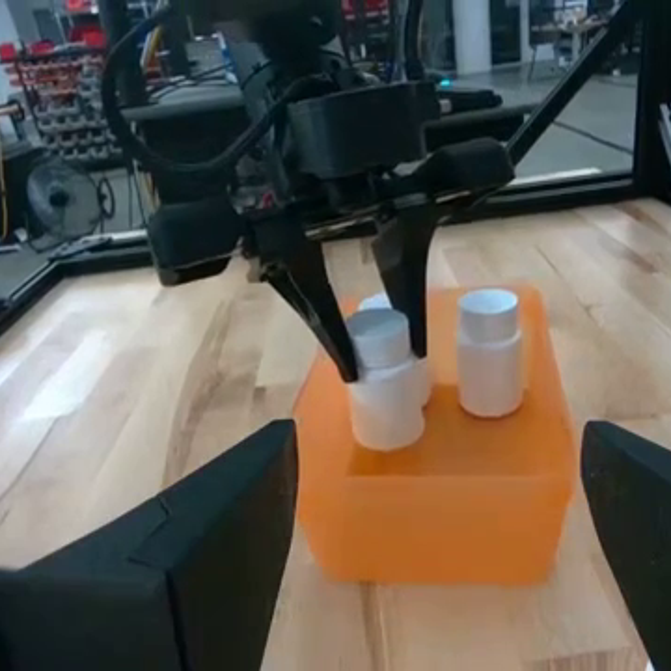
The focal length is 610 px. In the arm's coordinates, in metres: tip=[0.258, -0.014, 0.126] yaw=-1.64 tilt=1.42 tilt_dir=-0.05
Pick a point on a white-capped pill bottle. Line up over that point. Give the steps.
White-capped pill bottle: pixel (384, 386)
Going straight down, the gripper lands: below the picture
Offset right in the picture: about -0.023 m
Offset up in the picture: about 0.180 m
Picture right, in the arm's axes = (cos(yaw), sin(yaw)) = (cos(-1.64), sin(-1.64)) = (-0.069, -0.998)
Picture up, in the arm's axes = (-sin(yaw), cos(yaw)) = (0.998, -0.069)
Move = offset right * picture right + offset up * picture up = -0.023 * (-0.069, -0.998) + 0.180 * (0.998, -0.069) = (0.181, 0.011) m
New position = tip + move = (0.258, -0.014) + (0.181, 0.011) = (0.439, -0.003) m
Distance to move = sqrt(0.181^2 + 0.011^2) = 0.181 m
Lined up to begin with (within 0.02 m)? 0.181 >= 0.02, so no
